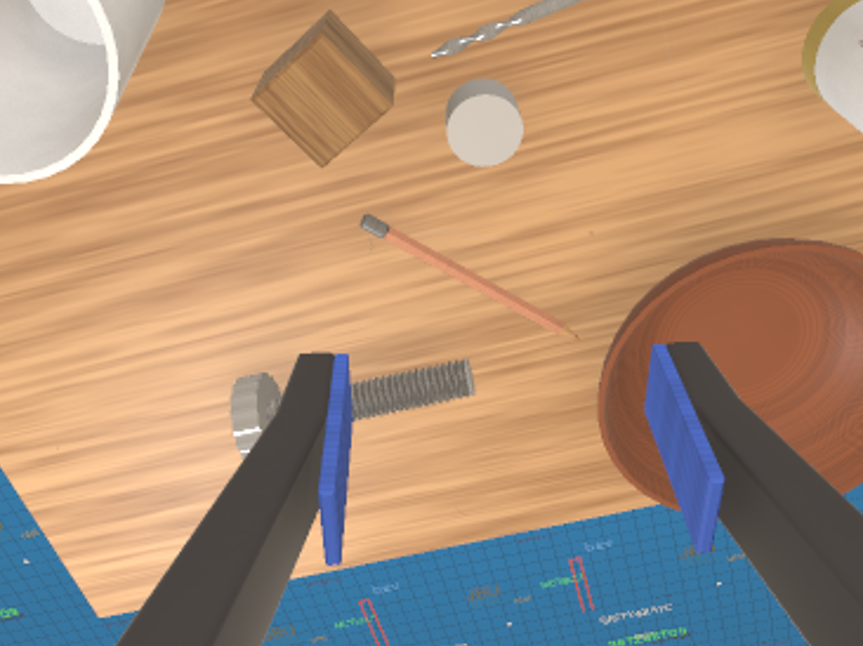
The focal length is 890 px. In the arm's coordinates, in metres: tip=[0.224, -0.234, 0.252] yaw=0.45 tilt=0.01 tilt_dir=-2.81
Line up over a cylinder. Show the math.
Cylinder: at (484, 123)
Spot straight below the gripper: (451, 14)
Gap right in the picture ≈ 0.013 m
Gap up in the picture ≈ -0.042 m
Picture right, in the arm's axes = (cos(yaw), sin(yaw)) = (cos(0.45), sin(0.45)) = (0.900, 0.435)
Picture up, in the arm's axes = (-sin(yaw), cos(yaw)) = (-0.435, 0.900)
Move = gap right * picture right + gap up * picture up = 0.013 * (0.900, 0.435) + (-0.042) * (-0.435, 0.900) = (0.030, -0.032) m
Goal = tip + move = (0.224, -0.234) + (0.030, -0.032) = (0.254, -0.266) m
Length of the move = sqrt(0.030^2 + (-0.032)^2) = 0.044 m
Lined up to begin with (within 0.02 m)? 0.044 >= 0.02, so no
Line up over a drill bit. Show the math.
Drill bit: at (524, 15)
Spot straight below the gripper: (451, 14)
Gap right in the picture ≈ 0.030 m
Gap up in the picture ≈ 0.000 m
Picture right, in the arm's axes = (cos(yaw), sin(yaw)) = (cos(0.45), sin(0.45)) = (0.900, 0.435)
Picture up, in the arm's axes = (-sin(yaw), cos(yaw)) = (-0.435, 0.900)
Move = gap right * picture right + gap up * picture up = 0.030 * (0.900, 0.435) + 0.000 * (-0.435, 0.900) = (0.027, 0.013) m
Goal = tip + move = (0.224, -0.234) + (0.027, 0.013) = (0.251, -0.221) m
Length of the move = sqrt(0.027^2 + 0.013^2) = 0.030 m
Lined up to begin with (within 0.02 m)? 0.030 >= 0.02, so no
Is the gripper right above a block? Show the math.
Block: at (326, 90)
Spot straight below the gripper: (451, 14)
Gap right in the picture ≈ -0.051 m
Gap up in the picture ≈ -0.020 m
Picture right, in the arm's axes = (cos(yaw), sin(yaw)) = (cos(0.45), sin(0.45)) = (0.900, 0.435)
Picture up, in the arm's axes = (-sin(yaw), cos(yaw)) = (-0.435, 0.900)
Move = gap right * picture right + gap up * picture up = -0.051 * (0.900, 0.435) + (-0.020) * (-0.435, 0.900) = (-0.037, -0.040) m
Goal = tip + move = (0.224, -0.234) + (-0.037, -0.040) = (0.187, -0.274) m
Length of the move = sqrt((-0.037)^2 + (-0.040)^2) = 0.054 m
Lined up (within 0.02 m)? 0.054 >= 0.02, so no
